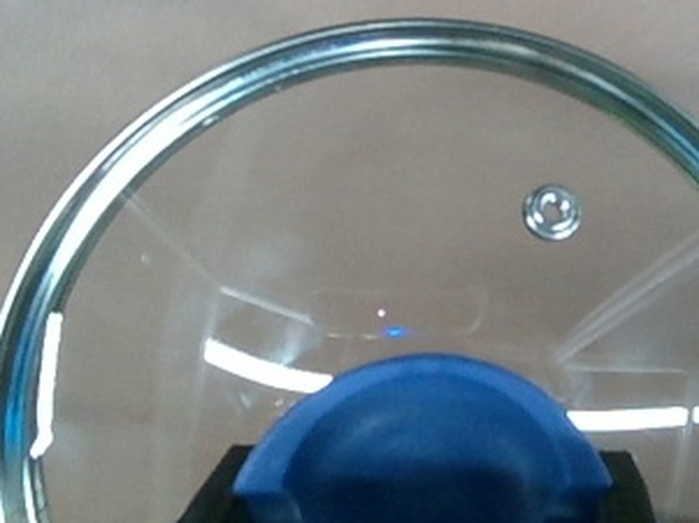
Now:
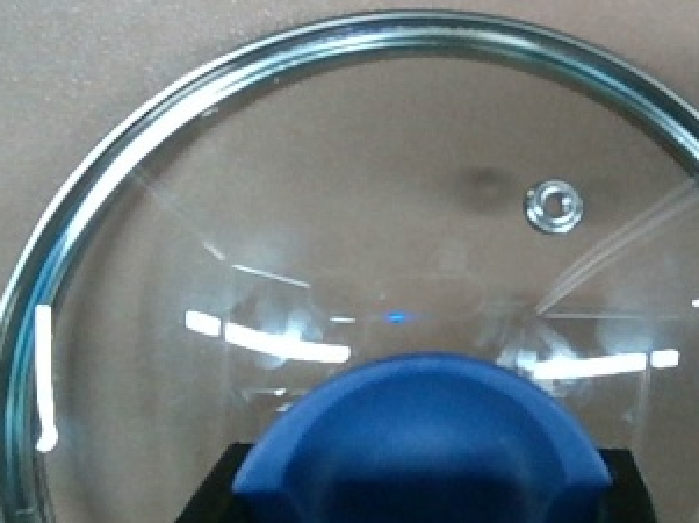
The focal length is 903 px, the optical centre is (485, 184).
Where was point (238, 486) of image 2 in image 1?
on the gripper
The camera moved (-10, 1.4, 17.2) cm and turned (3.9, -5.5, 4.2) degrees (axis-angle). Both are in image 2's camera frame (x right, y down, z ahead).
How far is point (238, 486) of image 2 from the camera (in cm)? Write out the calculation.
In image 1: it moves with the camera, so can't triangulate
Depth by eye ≈ 14.1 cm
